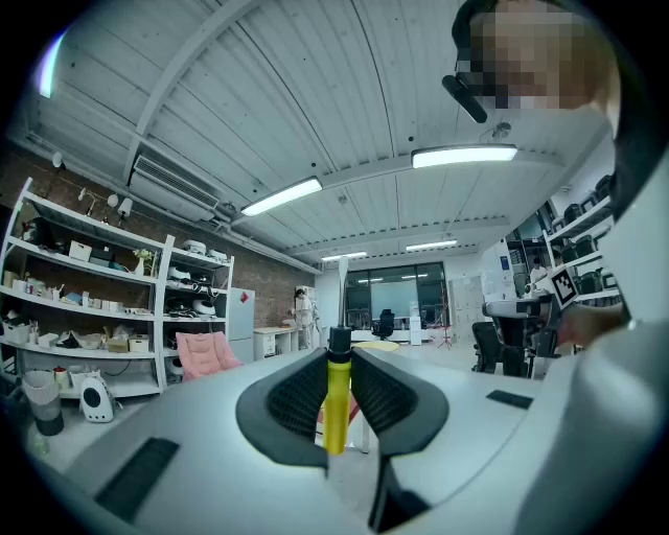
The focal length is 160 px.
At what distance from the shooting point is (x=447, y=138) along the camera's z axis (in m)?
1.225

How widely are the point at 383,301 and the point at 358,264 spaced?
1.600 meters

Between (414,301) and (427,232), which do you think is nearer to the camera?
(427,232)

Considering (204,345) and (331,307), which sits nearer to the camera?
(204,345)

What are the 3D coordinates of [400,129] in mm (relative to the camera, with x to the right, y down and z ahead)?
(658, -1439, 1236)

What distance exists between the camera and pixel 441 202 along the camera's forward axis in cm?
235.5

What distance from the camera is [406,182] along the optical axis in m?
2.006

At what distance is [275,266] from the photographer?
4156mm

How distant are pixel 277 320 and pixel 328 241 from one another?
2484 millimetres

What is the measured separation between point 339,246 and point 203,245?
111.09 inches

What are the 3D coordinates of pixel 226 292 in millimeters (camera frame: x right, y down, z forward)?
(-1655, 345, 2084)

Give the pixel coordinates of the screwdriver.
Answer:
(337, 394)

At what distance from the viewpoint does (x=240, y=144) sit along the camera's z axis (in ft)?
4.349

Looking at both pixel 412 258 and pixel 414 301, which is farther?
pixel 412 258

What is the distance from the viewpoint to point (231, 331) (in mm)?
2102

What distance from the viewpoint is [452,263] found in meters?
4.500

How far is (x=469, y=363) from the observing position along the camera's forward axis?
2142 millimetres

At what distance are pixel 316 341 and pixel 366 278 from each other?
2.813m
